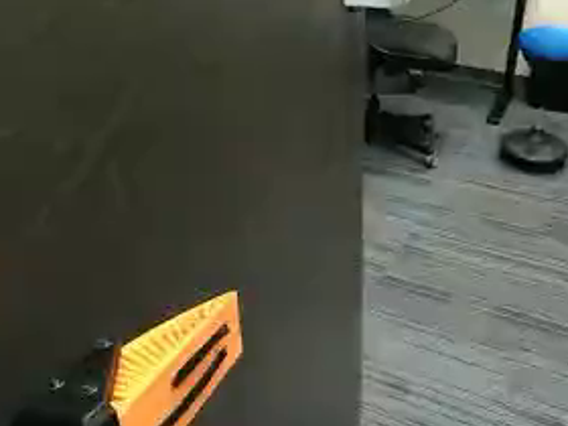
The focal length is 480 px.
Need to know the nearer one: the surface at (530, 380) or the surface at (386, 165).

The surface at (530, 380)

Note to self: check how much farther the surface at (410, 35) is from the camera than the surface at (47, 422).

5.9ft

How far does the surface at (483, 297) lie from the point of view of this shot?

4.7ft

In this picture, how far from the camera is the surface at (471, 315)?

4.5ft

